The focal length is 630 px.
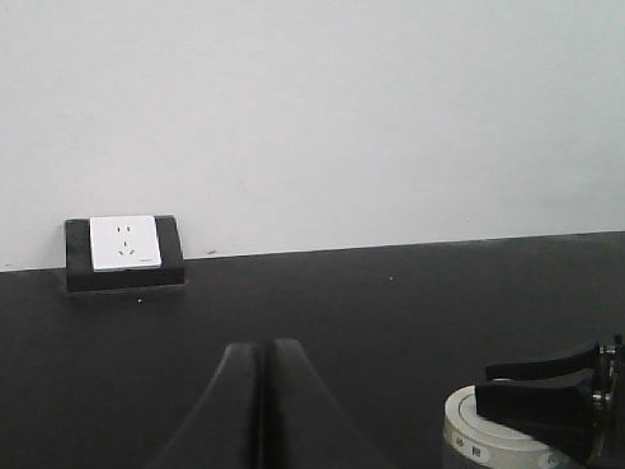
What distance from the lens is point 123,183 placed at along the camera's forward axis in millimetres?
816

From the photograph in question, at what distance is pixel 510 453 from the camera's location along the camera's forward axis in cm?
39.8

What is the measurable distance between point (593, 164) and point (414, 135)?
0.351 metres

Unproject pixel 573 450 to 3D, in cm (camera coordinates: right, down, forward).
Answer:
(15.1, 12.6, 38.4)

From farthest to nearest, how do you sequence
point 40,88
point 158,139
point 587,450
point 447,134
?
point 447,134 > point 158,139 > point 40,88 > point 587,450

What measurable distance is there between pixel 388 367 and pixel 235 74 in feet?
1.399

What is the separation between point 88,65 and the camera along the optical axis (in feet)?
2.457

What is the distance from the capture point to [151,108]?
2.611 ft

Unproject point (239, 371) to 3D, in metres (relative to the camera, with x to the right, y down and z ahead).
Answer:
(-0.012, 0.022, 0.101)

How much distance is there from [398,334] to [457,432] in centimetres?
29.0

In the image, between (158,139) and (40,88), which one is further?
(158,139)

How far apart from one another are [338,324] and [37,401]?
33.2cm

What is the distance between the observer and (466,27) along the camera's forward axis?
91.4 centimetres

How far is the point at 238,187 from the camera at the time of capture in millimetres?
878

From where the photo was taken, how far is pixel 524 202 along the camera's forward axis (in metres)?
1.073

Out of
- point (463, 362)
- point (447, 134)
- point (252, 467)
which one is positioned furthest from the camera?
point (447, 134)

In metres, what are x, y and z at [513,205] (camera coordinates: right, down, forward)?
(0.329, -0.048, 1.066)

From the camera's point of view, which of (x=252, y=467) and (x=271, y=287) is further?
(x=271, y=287)

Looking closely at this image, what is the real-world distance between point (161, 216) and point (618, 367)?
600 mm

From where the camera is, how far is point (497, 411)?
1.365 ft

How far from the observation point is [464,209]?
1.033 metres

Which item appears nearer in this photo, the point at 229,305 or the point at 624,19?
the point at 229,305

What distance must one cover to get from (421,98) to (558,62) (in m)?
0.231
